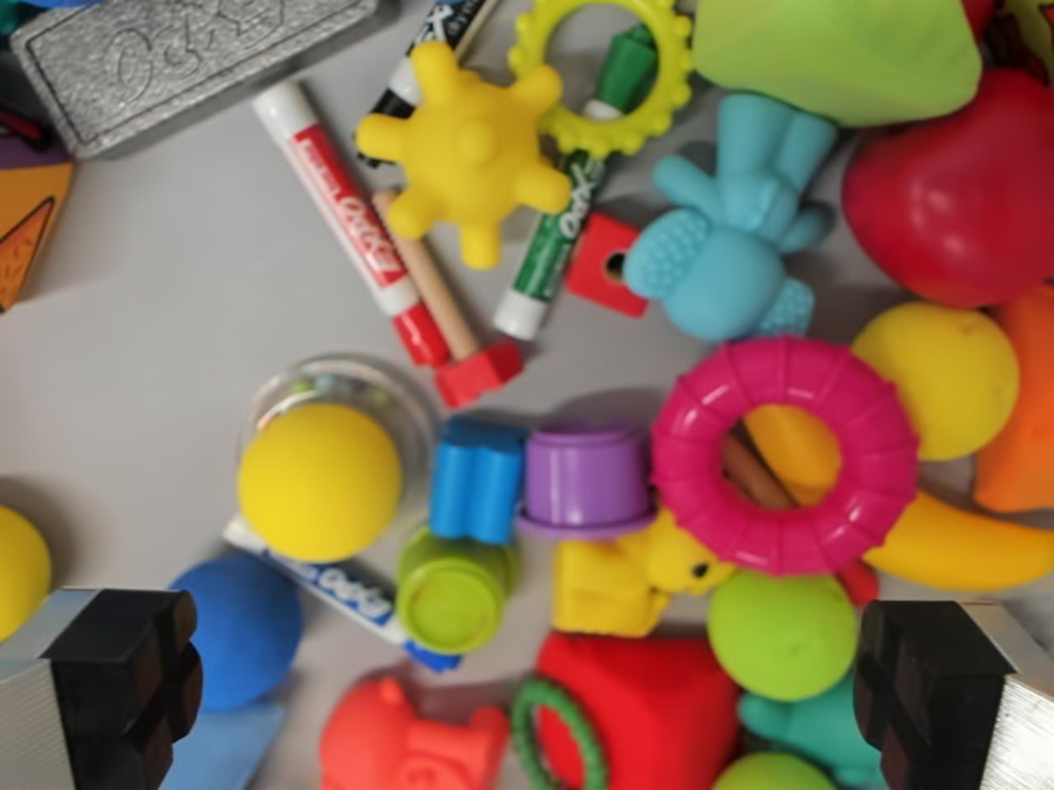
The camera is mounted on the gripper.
Relative to the camera, the yellow ball seen at (320, 476) sits at a depth of 31 cm.
From the yellow duck seen at (613, 585) to the purple cup seen at (587, 492) it is 5 cm.
A gripper closing on the yellow ball seen at (320, 476) needs an opening of about 6 cm.
